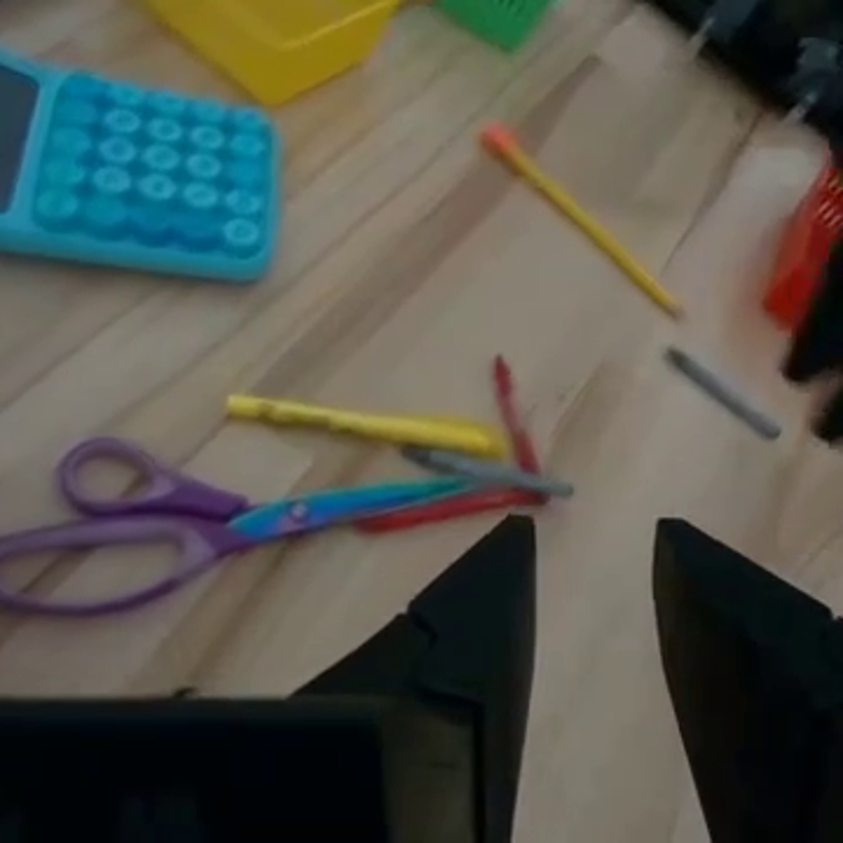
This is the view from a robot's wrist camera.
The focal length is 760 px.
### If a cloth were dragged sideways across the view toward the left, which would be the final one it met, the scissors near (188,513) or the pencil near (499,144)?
the scissors

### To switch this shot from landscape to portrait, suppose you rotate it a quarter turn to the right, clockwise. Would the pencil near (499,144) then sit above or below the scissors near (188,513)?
below

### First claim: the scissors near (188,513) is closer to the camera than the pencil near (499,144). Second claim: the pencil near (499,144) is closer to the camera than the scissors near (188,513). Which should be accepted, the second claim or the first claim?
the first claim

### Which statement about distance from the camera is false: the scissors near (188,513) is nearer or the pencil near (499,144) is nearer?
the pencil is nearer

